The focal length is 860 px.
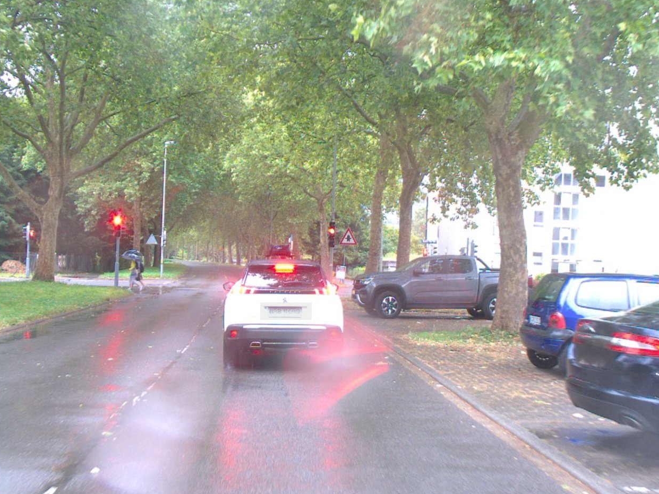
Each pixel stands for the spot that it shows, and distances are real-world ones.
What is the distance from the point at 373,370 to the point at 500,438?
481cm

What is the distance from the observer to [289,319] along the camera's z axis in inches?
469

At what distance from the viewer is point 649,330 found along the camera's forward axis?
6.75m

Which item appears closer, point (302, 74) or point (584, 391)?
point (584, 391)

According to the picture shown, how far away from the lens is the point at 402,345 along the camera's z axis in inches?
640

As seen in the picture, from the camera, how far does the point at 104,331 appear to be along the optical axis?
18173 millimetres

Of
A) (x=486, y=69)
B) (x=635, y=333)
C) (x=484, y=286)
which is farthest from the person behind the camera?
(x=484, y=286)

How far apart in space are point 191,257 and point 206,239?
0.34 meters

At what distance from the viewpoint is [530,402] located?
9781mm

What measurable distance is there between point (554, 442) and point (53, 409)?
15.9ft

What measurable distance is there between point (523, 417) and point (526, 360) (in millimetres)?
5050

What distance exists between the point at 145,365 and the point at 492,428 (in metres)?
5.80

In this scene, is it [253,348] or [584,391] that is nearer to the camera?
[584,391]

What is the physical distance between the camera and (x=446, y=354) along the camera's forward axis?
14673 millimetres

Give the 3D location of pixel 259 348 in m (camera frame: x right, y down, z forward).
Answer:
(-0.99, 1.36, 11.97)

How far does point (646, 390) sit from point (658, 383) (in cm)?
14

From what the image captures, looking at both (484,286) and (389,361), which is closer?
(389,361)

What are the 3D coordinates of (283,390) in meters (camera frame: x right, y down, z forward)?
(-0.64, 1.88, 11.74)

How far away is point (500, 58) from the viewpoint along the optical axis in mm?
10818

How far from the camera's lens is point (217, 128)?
44021 millimetres

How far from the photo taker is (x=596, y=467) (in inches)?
264

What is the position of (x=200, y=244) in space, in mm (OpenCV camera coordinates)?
(-1781, -29, 11805)

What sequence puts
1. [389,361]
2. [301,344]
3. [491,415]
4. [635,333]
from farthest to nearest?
1. [389,361]
2. [301,344]
3. [491,415]
4. [635,333]
